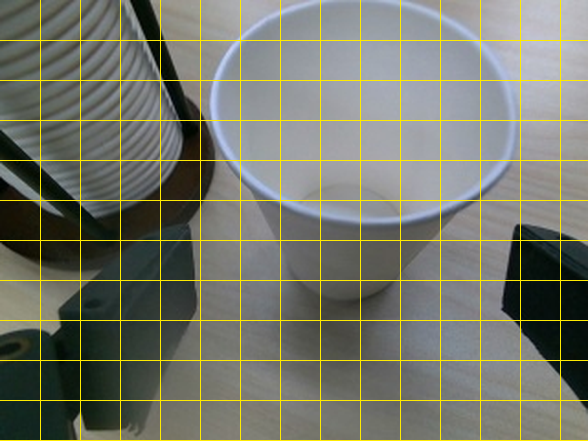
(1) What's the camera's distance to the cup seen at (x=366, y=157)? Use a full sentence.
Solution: The range from the camera to the cup seen at (x=366, y=157) is 0.168 metres.
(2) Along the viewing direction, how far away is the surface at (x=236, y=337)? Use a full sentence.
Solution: The camera is separated from the surface at (x=236, y=337) by 0.163 metres.
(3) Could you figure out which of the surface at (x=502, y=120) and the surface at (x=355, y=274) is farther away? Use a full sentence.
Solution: Comparing the surface at (x=502, y=120) with the surface at (x=355, y=274), the object at greater depth is the surface at (x=355, y=274).
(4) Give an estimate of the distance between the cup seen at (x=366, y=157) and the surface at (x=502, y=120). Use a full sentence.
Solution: The real-world distance between the cup seen at (x=366, y=157) and the surface at (x=502, y=120) is approximately 0.072 metres.
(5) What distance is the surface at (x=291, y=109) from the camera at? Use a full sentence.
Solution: The estimated depth of the surface at (x=291, y=109) from the camera is 0.140 metres.
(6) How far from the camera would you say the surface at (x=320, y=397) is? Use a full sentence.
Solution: Along the camera's viewing axis, the surface at (x=320, y=397) is 0.150 metres out.
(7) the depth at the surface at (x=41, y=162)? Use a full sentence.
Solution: The surface at (x=41, y=162) has a depth from the camera of 0.142 metres.
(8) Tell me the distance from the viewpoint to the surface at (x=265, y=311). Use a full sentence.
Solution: Seen from the camera, the surface at (x=265, y=311) lies at a depth of 0.167 metres.
